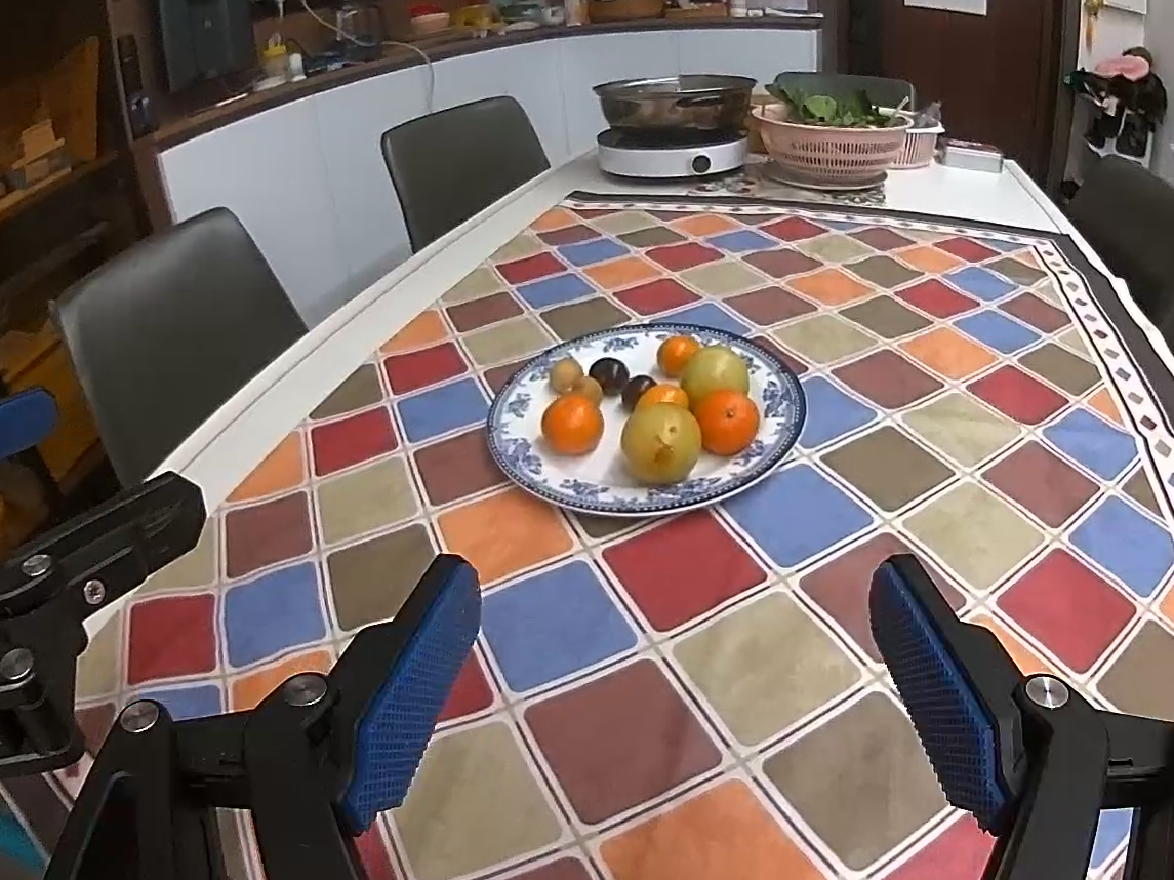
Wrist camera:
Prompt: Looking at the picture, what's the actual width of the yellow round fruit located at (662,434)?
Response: 5 cm wide.

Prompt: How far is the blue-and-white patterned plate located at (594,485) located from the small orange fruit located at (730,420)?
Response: Roughly 9 cm.

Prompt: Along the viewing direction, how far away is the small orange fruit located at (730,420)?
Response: It's about 38 cm away.

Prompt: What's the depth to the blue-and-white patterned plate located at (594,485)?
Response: The depth is 37 cm.

